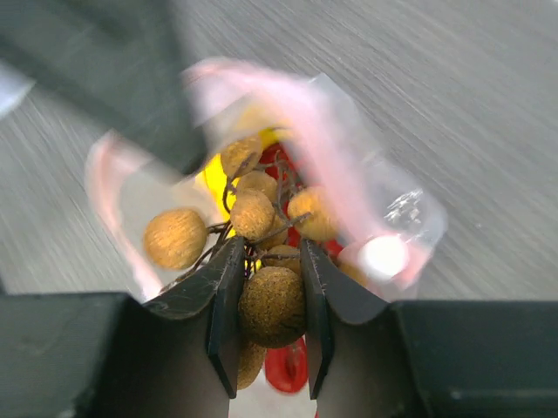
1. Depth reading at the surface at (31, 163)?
About 443 millimeters.
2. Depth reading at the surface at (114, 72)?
About 87 millimeters.
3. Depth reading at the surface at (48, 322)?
About 34 millimeters.
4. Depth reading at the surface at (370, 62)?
About 401 millimeters.
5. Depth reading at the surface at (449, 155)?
About 351 millimeters.
